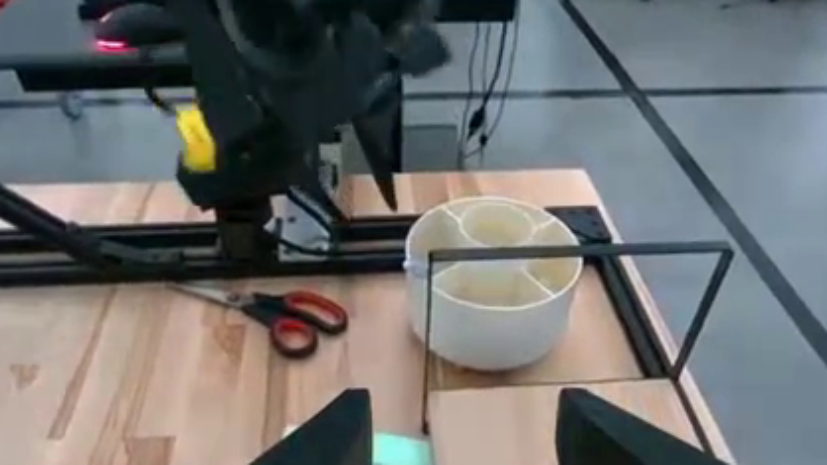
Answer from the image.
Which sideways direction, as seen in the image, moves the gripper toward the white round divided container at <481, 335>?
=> right
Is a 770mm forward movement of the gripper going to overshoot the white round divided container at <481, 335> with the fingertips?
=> yes
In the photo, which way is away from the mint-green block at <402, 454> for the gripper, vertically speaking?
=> up
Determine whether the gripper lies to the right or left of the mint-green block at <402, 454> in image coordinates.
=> right
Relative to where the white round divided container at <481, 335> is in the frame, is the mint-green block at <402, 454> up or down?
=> down
